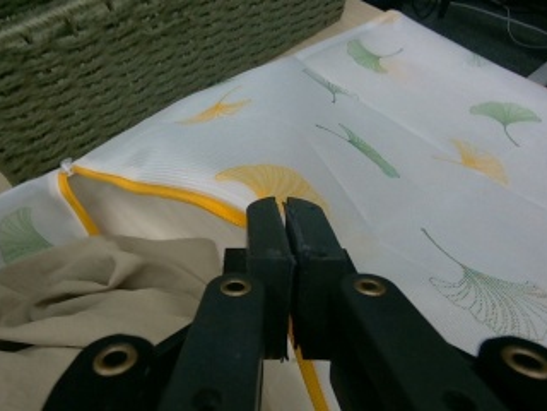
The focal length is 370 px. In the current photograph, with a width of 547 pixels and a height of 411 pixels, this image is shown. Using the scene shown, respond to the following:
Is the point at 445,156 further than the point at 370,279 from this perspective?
Yes

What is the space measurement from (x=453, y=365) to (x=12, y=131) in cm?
26.6

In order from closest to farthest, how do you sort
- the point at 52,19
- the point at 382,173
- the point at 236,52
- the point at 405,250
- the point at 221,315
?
the point at 221,315
the point at 52,19
the point at 405,250
the point at 382,173
the point at 236,52

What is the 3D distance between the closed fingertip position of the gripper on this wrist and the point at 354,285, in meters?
0.043

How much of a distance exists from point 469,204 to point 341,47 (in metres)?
0.207

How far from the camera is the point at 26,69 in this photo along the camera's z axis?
0.209m

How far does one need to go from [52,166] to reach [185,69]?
5.04 inches

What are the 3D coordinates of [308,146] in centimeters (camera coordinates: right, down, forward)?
(2.7, -4.6, 29.5)

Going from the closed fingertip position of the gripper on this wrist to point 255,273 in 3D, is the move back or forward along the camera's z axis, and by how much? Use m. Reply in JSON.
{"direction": "back", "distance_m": 0.033}

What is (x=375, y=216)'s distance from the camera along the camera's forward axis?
0.267m

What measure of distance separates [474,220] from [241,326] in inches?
10.00

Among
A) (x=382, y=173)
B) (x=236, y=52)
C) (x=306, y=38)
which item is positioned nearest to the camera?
(x=382, y=173)

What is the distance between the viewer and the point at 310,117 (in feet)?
1.035

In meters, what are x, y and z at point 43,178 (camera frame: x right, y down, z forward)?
(-0.158, -0.018, 0.244)

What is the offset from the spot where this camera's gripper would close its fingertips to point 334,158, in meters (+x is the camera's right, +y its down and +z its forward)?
(0.046, -0.046, 0.184)

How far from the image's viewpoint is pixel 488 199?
0.281 meters

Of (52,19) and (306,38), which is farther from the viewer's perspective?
(306,38)

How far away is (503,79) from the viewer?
36.7 centimetres

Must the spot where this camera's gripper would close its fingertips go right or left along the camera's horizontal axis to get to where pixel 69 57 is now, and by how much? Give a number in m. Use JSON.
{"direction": "left", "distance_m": 0.129}

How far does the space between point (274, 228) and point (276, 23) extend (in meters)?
0.307

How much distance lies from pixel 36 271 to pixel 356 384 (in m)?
0.207

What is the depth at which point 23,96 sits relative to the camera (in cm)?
21.6

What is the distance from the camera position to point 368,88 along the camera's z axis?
13.75 inches

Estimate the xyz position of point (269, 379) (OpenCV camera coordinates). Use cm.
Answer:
(-0.3, 9.5, 20.2)

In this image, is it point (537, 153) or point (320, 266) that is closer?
point (320, 266)

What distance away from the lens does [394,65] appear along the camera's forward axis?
0.371 metres

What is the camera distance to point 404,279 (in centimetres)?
24.0
